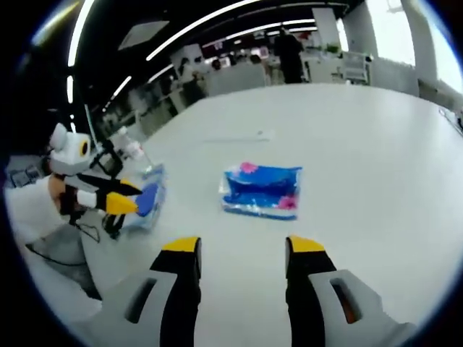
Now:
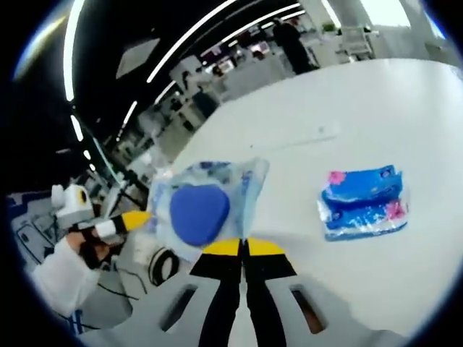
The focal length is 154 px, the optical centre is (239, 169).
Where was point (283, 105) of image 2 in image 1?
[245, 109]
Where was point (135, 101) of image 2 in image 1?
[130, 76]
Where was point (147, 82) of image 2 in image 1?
[146, 59]
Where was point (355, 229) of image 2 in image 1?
[245, 207]
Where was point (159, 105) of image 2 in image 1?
[151, 85]
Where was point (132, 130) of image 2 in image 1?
[120, 104]
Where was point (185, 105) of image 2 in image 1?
[175, 91]
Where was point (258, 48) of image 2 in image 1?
[258, 52]
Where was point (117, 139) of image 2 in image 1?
[103, 109]
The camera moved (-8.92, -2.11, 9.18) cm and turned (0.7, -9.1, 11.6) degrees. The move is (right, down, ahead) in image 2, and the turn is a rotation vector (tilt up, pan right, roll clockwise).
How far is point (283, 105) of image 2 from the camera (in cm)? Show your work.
Same point in image 1: (245, 109)
Lens distortion: too large to triangulate
Depth by eye: about 50.7 cm
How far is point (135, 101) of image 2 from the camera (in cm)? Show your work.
Same point in image 1: (130, 76)
Lens distortion: too large to triangulate
Depth by eye: about 370.7 cm
